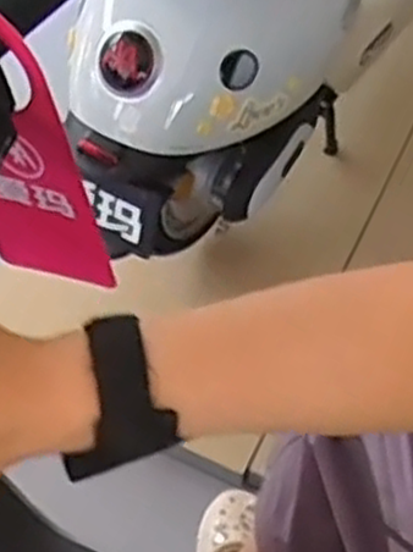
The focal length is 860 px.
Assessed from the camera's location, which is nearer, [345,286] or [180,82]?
[345,286]

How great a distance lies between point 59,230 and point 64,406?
0.251m

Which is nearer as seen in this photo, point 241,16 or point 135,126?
point 241,16

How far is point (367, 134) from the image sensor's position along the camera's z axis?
1765 mm

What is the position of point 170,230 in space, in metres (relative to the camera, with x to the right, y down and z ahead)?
(-0.064, -0.081, 1.522)

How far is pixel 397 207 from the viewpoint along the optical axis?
1.818 meters

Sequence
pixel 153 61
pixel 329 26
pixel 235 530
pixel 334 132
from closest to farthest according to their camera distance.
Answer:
pixel 235 530 < pixel 153 61 < pixel 329 26 < pixel 334 132

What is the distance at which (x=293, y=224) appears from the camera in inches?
69.60

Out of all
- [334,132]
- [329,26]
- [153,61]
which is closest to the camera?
[153,61]

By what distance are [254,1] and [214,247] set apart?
1.720 feet

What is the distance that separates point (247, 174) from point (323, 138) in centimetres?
30.2

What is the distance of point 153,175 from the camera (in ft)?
4.099

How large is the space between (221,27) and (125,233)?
340 mm

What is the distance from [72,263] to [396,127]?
1.277 m

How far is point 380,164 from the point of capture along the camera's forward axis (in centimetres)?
178.3

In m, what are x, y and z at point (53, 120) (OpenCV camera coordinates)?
(-0.088, -0.090, 0.493)

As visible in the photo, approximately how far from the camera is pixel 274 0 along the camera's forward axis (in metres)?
1.191

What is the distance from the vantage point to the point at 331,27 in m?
1.336

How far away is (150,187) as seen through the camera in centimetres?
125.6

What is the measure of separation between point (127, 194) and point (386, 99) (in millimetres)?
736

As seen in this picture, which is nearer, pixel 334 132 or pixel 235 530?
pixel 235 530

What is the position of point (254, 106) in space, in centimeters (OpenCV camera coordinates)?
(7.0, -24.7, 124.4)

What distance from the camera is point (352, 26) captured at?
4.539 ft
